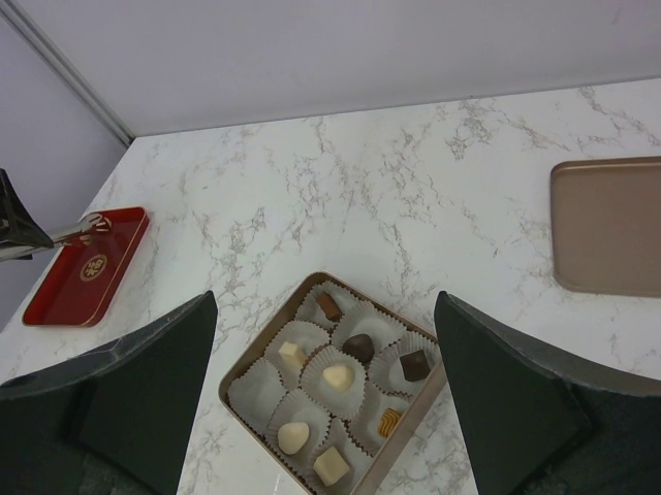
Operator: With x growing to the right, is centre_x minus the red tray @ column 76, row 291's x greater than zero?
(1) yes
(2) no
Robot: 1
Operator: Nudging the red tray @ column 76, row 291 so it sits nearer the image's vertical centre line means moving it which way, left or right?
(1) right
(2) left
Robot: 1
